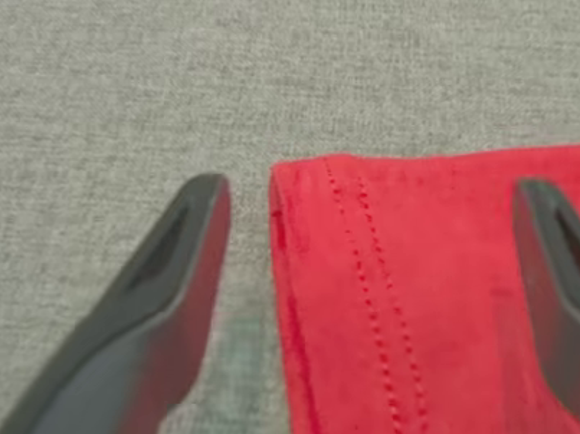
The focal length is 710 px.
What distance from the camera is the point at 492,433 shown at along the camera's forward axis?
11.6 cm

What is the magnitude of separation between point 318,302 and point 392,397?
0.070ft

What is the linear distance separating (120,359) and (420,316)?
6.5cm

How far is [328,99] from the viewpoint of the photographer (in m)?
0.158

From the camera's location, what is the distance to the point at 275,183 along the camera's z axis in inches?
5.65

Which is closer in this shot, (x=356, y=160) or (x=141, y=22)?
(x=356, y=160)

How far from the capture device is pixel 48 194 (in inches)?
5.86

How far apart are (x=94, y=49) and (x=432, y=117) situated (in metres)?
0.083

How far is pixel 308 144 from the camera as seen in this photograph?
0.151 m

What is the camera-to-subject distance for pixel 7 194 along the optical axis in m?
0.150

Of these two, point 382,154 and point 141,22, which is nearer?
point 382,154

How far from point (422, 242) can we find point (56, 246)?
7.1 centimetres

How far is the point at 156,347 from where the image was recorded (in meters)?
0.078

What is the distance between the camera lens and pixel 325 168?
14.5 centimetres

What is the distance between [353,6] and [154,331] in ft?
0.395

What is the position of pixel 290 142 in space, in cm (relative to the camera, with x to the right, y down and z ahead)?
(0.0, -1.7, 15.2)

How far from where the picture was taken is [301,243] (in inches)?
5.32

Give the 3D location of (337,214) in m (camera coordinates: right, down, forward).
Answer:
(0.010, -0.001, 0.138)

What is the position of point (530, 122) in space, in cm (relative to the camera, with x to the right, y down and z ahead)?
(5.4, -2.1, 15.1)

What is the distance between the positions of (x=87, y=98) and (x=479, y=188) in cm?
9.0
